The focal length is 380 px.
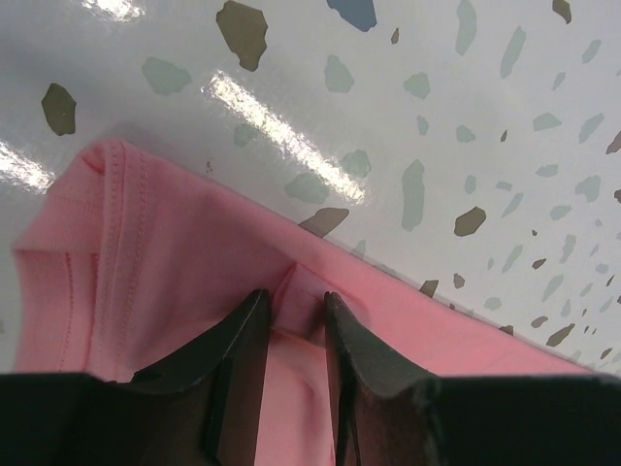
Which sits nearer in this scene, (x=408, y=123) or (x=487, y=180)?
(x=408, y=123)

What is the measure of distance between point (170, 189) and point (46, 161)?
3.7 cm

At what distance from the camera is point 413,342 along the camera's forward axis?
199mm

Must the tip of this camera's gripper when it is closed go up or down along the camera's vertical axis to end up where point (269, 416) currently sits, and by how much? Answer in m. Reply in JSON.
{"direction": "down", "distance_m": 0.060}

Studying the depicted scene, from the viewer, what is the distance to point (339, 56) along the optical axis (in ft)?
0.427

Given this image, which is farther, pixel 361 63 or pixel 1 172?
pixel 361 63

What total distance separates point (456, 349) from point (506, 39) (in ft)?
0.520

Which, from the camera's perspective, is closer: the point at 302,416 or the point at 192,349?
the point at 192,349

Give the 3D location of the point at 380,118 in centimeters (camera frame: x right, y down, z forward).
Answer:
(2.5, -4.5, 14.5)

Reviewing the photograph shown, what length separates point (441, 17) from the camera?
0.138 metres

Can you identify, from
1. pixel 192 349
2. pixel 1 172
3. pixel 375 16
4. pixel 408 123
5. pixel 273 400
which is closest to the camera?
pixel 192 349

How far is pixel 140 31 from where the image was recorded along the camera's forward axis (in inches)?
4.21

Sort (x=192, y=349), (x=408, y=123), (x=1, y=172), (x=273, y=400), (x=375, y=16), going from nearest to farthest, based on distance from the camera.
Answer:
(x=192, y=349), (x=1, y=172), (x=375, y=16), (x=408, y=123), (x=273, y=400)

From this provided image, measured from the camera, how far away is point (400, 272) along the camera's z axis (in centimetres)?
18.0

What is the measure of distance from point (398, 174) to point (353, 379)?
4.15 inches

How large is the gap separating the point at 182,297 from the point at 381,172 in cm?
9.1

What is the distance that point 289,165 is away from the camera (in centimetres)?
13.9

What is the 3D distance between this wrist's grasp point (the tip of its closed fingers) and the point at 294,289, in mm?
4

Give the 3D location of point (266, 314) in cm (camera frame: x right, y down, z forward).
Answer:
(-1.8, 2.7, 13.3)

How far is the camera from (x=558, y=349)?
0.263 m

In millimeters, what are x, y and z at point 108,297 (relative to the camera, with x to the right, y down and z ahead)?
(-67, 20, 120)

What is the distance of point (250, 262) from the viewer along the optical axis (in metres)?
0.142

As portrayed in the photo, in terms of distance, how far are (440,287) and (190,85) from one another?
14.8 cm

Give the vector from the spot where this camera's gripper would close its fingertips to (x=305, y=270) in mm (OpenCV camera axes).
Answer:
(4, -11, 3)

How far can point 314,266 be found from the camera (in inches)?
6.10

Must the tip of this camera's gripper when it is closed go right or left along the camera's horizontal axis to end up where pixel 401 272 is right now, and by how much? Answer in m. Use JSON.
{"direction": "right", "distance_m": 0.048}
